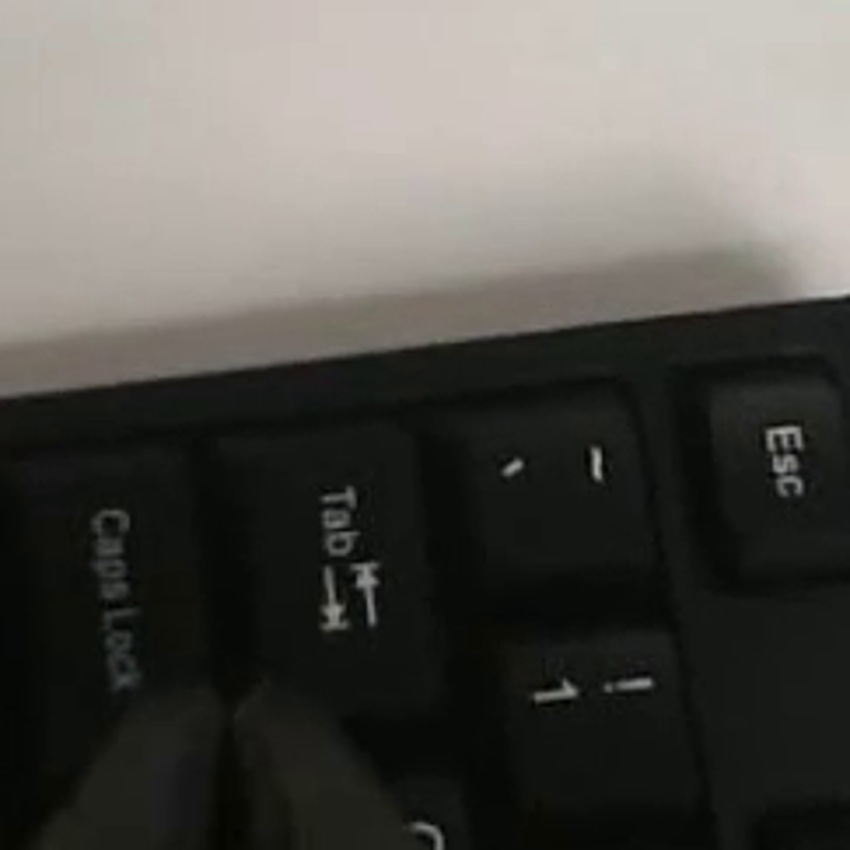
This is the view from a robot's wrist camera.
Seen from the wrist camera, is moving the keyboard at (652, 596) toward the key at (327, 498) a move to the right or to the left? left
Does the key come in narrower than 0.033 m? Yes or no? yes
